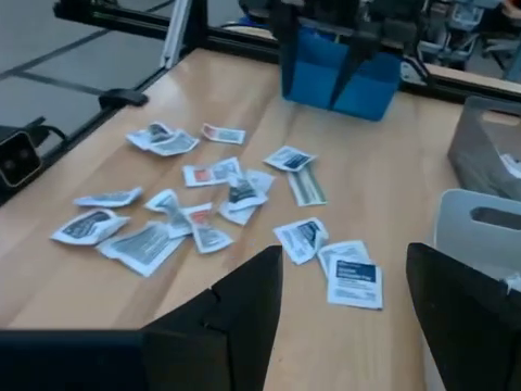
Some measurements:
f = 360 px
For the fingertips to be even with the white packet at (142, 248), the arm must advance 18 centimeters.
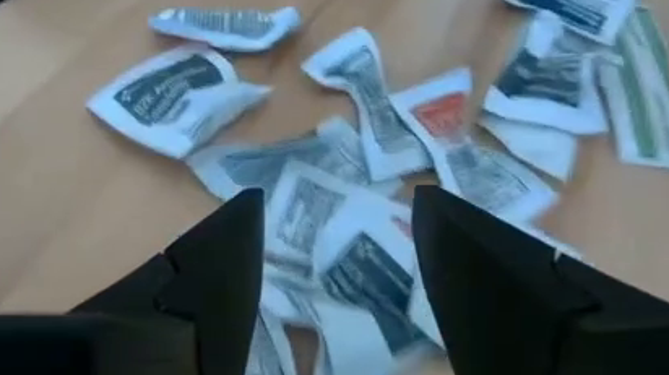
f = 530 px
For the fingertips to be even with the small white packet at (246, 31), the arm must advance 11 centimeters.
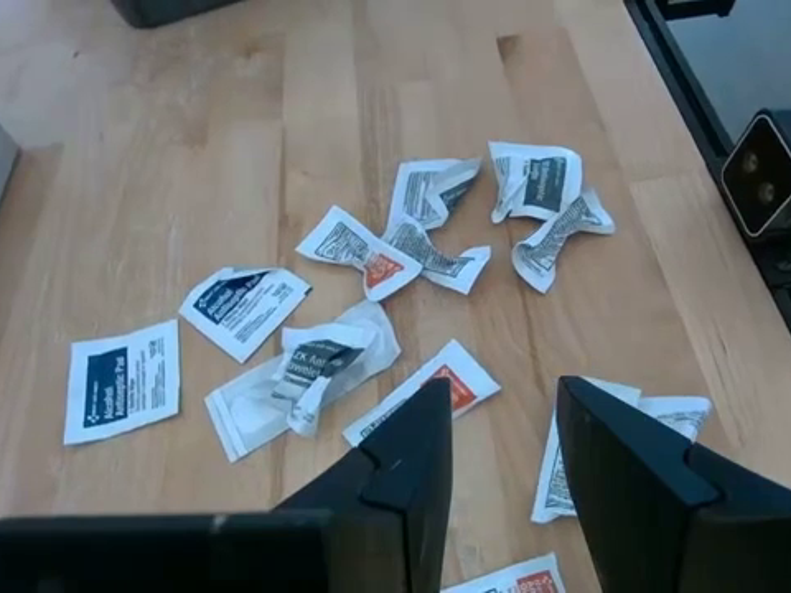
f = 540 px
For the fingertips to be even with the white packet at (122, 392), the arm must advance 12 centimeters.
